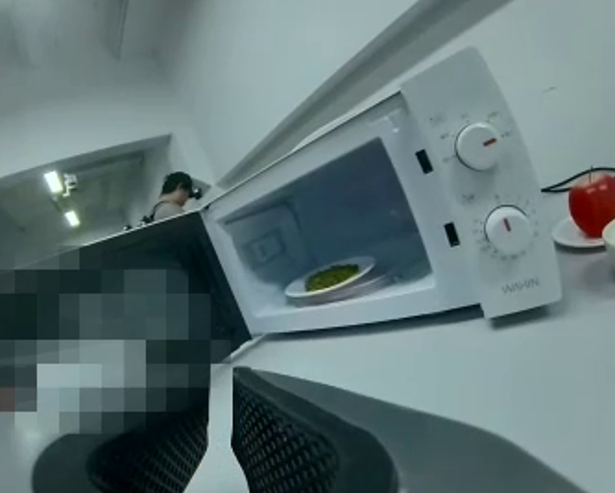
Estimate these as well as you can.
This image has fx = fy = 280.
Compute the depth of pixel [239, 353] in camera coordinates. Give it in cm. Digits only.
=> 44
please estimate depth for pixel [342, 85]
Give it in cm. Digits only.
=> 141
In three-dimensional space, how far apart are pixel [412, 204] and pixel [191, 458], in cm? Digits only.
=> 30
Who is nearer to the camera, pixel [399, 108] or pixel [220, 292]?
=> pixel [399, 108]
